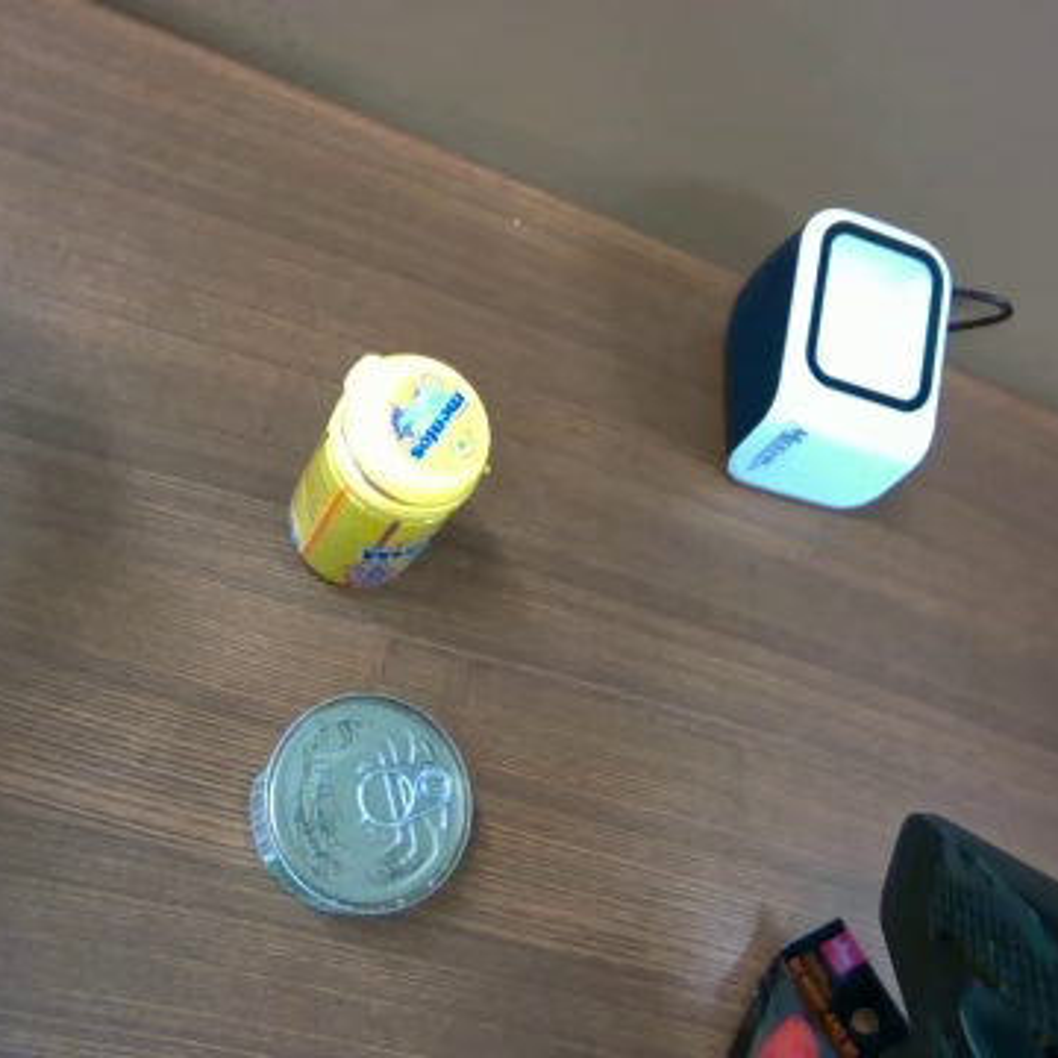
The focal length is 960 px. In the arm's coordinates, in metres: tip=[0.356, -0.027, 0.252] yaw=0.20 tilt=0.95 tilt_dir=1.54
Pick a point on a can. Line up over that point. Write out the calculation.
Can: pixel (398, 465)
Where the gripper would land: (167, 953)
Error right in the image ≈ 0.049 m
Error up in the image ≈ 0.146 m
Image right, in the arm's axes = (cos(yaw), sin(yaw)) = (cos(0.20), sin(0.20)) = (0.980, 0.199)
Image up, in the arm's axes = (-sin(yaw), cos(yaw)) = (-0.199, 0.980)
Move = error right · image right + error up · image up = 0.049 · (0.980, 0.199) + 0.146 · (-0.199, 0.980) = (0.019, 0.153) m
Target = tip + move = (0.356, -0.027) + (0.019, 0.153) = (0.375, 0.126) m
Length of the move = √(0.019² + 0.153²) = 0.154 m
Lined up before the move (within 0.02 m)? 0.154 ≥ 0.02, so no
